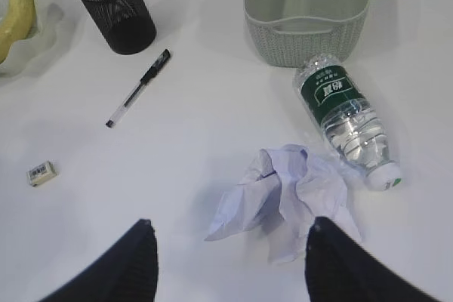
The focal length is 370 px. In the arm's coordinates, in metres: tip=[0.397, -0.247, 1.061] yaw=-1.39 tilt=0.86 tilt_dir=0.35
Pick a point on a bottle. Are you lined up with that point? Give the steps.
Bottle: at (345, 118)
Going straight down, the gripper lands at: (277, 287)
Gap right in the image ≈ 0.086 m
Gap up in the image ≈ 0.166 m
Image right, in the arm's axes = (cos(yaw), sin(yaw)) = (cos(-1.39), sin(-1.39)) = (0.180, -0.984)
Image up, in the arm's axes = (-sin(yaw), cos(yaw)) = (0.984, 0.180)
Move = gap right × image right + gap up × image up = 0.086 × (0.180, -0.984) + 0.166 × (0.984, 0.180) = (0.179, -0.055) m
New position = tip + move = (0.397, -0.247) + (0.179, -0.055) = (0.576, -0.302) m
Distance to move = √(0.179² + (-0.055)²) = 0.187 m
Lined up (within 0.02 m)? 0.187 ≥ 0.02, so no
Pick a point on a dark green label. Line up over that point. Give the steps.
Dark green label: at (331, 91)
Going straight down, the gripper lands at: (277, 287)
Gap right in the image ≈ 0.074 m
Gap up in the image ≈ 0.201 m
Image right, in the arm's axes = (cos(yaw), sin(yaw)) = (cos(-1.39), sin(-1.39)) = (0.180, -0.984)
Image up, in the arm's axes = (-sin(yaw), cos(yaw)) = (0.984, 0.180)
Move = gap right × image right + gap up × image up = 0.074 × (0.180, -0.984) + 0.201 × (0.984, 0.180) = (0.211, -0.037) m
New position = tip + move = (0.397, -0.247) + (0.211, -0.037) = (0.608, -0.284) m
Distance to move = √(0.211² + (-0.037)²) = 0.214 m
Lined up before moving (within 0.02 m)? 0.214 ≥ 0.02, so no
